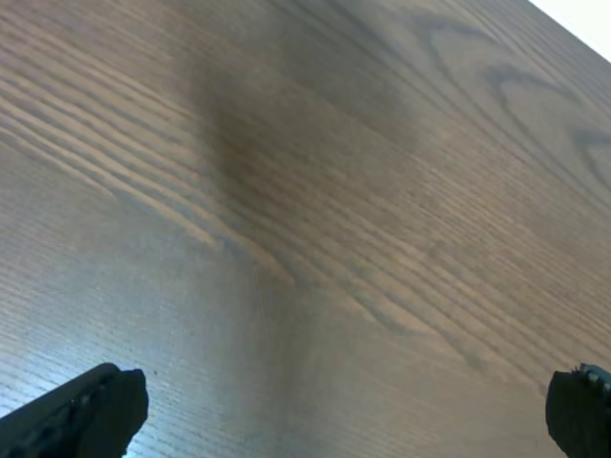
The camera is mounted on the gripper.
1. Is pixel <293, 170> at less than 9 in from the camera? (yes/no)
No
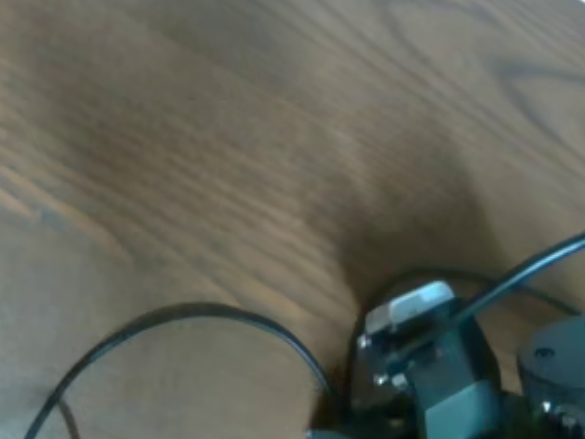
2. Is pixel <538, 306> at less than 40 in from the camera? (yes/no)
Yes
